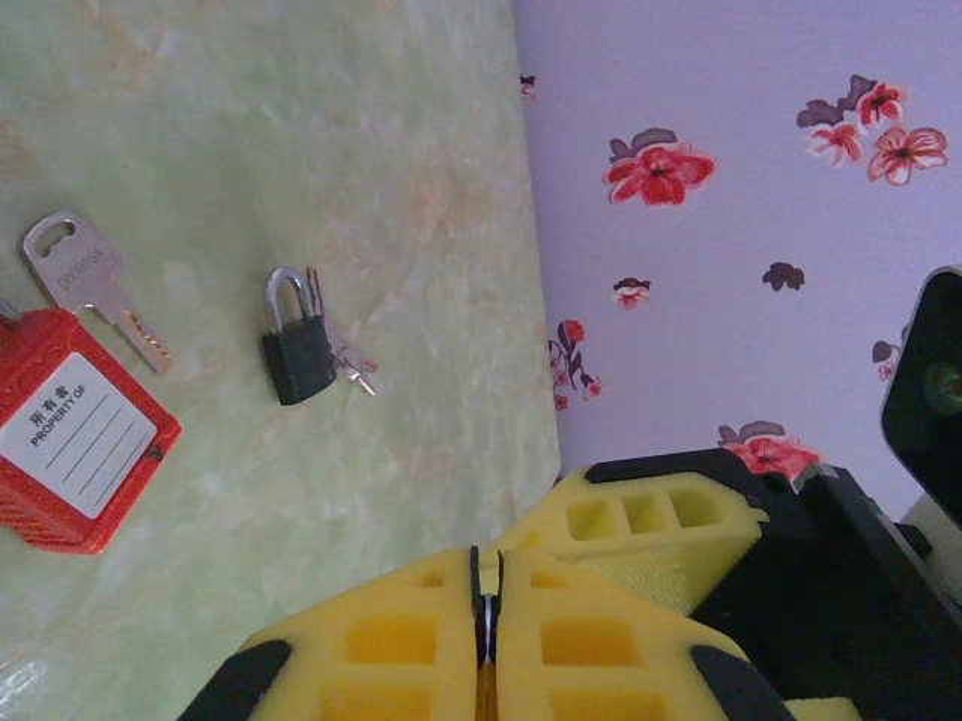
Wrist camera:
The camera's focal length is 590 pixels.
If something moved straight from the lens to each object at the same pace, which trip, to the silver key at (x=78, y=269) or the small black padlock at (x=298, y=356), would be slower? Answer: the small black padlock
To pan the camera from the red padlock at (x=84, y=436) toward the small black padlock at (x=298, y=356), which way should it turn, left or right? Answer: right
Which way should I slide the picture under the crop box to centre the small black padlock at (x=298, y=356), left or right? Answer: right
